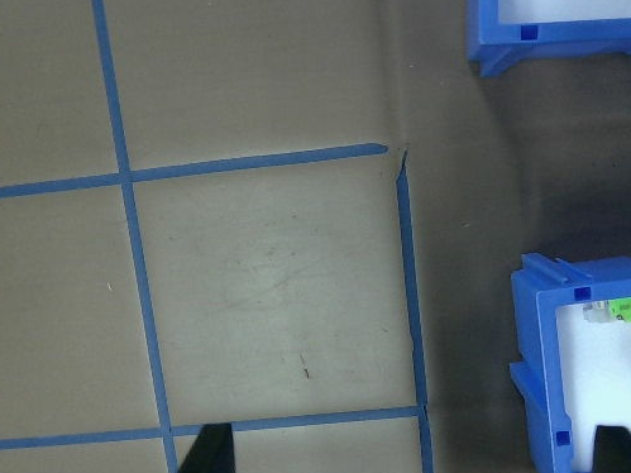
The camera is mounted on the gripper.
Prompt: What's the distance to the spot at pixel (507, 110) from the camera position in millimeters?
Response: about 475 mm

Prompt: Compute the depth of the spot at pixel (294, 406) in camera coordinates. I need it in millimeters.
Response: about 531 mm

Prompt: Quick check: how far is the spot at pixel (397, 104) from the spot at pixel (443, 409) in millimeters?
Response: about 270 mm

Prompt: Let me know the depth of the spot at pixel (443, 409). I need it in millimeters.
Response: about 514 mm

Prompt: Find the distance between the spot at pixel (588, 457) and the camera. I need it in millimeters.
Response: about 488 mm

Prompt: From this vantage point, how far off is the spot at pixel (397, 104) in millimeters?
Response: about 486 mm

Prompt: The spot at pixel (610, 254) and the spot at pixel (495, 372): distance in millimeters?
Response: about 141 mm

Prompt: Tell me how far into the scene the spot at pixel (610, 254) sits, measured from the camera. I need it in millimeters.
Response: about 480 mm

